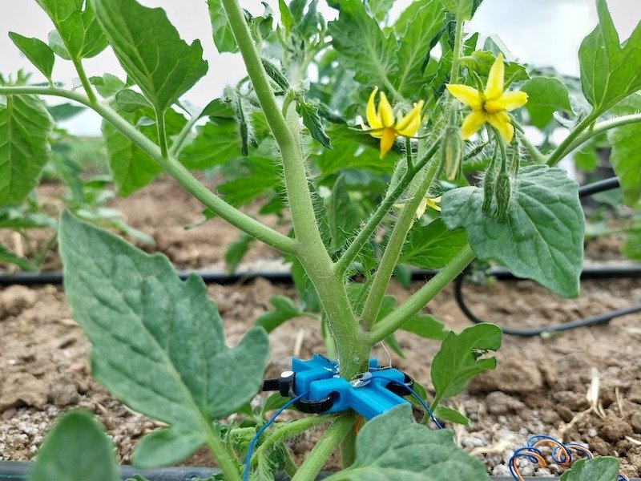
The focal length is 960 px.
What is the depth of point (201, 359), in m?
0.270
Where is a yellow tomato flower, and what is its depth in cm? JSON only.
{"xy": [489, 103], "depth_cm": 29.9}
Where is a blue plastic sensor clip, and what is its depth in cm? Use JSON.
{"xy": [347, 391], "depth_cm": 32.4}
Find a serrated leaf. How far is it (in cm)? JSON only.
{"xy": [155, 335], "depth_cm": 26.8}
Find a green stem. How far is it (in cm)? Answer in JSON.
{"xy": [396, 248], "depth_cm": 34.2}
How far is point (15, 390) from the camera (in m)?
0.440
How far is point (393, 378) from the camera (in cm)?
33.7
